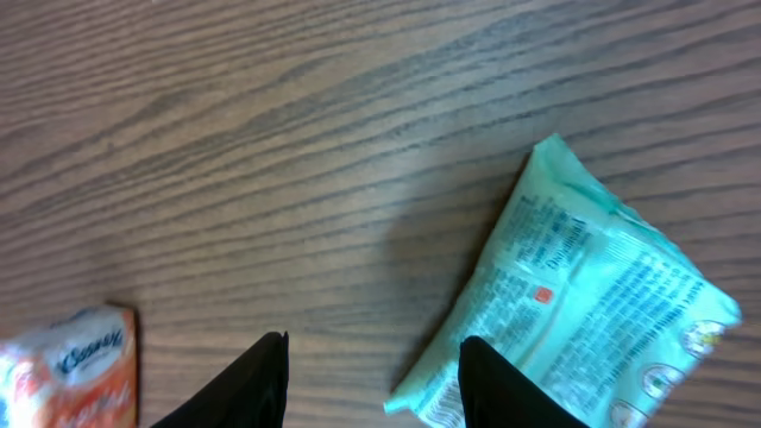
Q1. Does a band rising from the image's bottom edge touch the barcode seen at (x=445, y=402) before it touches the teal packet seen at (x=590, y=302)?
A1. yes

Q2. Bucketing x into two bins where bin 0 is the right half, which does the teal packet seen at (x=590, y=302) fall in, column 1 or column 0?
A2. column 0

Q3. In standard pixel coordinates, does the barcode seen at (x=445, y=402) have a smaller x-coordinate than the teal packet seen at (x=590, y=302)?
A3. yes

